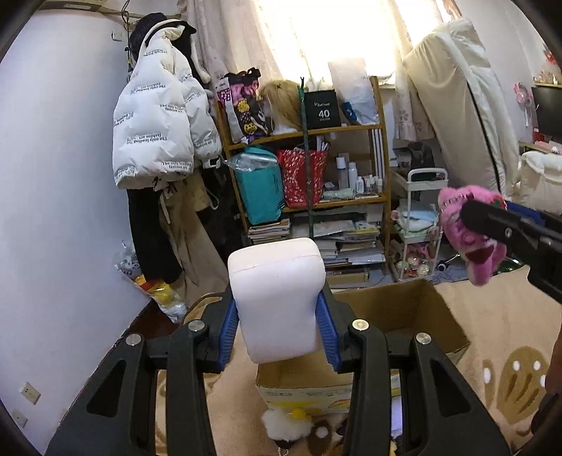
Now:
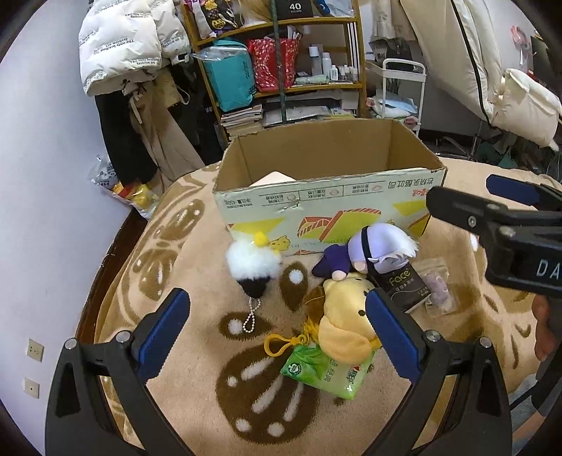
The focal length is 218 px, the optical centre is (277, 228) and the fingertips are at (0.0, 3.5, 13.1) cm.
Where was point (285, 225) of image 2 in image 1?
[319, 404]
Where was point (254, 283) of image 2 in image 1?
[287, 442]
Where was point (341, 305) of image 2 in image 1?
out of view
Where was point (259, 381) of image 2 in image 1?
out of view
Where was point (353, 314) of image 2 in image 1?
out of view
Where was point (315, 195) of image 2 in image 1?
[350, 390]
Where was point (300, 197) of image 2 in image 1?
[337, 392]
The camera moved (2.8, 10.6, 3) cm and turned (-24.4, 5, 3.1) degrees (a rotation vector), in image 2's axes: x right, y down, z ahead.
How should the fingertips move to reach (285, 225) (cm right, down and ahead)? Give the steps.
Same point in image 1: (319, 404)
Lens distortion: too large to triangulate
Depth by eye ≈ 22.2 cm
Right of the camera = (x - centre x) · depth / focal length = (285 - 277) · 22.2 / 218 = 0.8 cm
Down from the camera = (y - centre y) · depth / focal length = (225 - 228) · 22.2 / 218 = -0.3 cm
From the fingertips = (right, down, depth) - fingertips = (0.8, -0.3, 22.2) - (0.0, 3.5, 13.1) = (0.8, -3.8, 9.1) cm
Is that point where the fingertips would close? no
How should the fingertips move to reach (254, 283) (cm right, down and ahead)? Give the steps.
Same point in image 1: (287, 442)
Lens distortion: too large to triangulate
Depth by eye ≈ 22.0 cm
Right of the camera ≈ -2.4 cm
Down from the camera ≈ 5.7 cm
From the fingertips = (right, down, depth) - fingertips = (-2.4, 5.7, 22.0) - (0.0, 3.5, 13.1) = (-2.4, 2.2, 8.9) cm
Is that point where the fingertips would close? no
